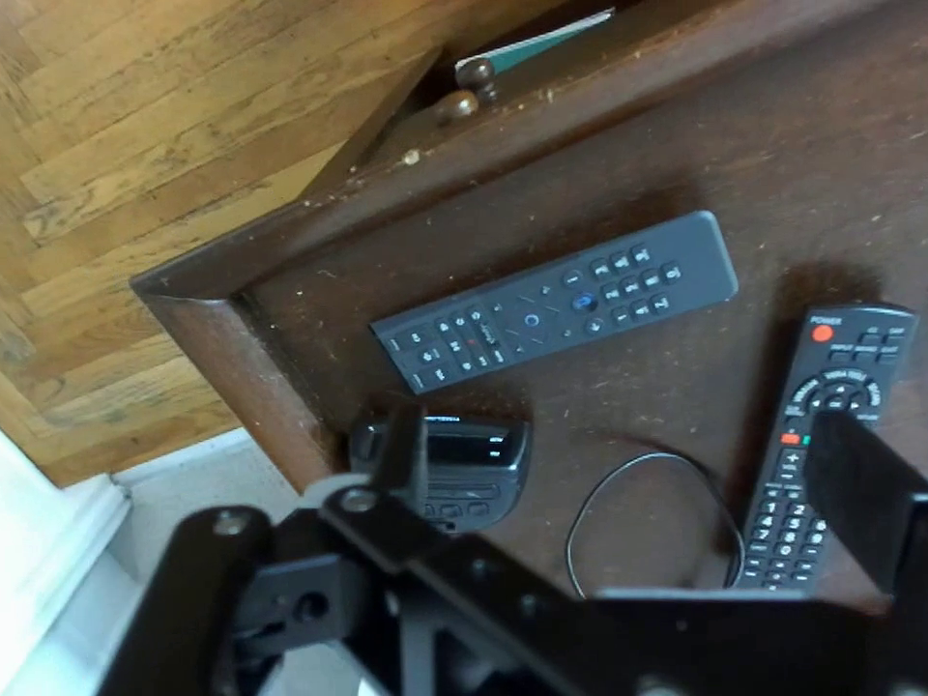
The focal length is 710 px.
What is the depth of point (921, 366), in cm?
35.9
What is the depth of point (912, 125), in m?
0.298
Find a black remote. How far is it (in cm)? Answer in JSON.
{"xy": [652, 274], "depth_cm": 31.7}
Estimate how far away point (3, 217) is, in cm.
114.8
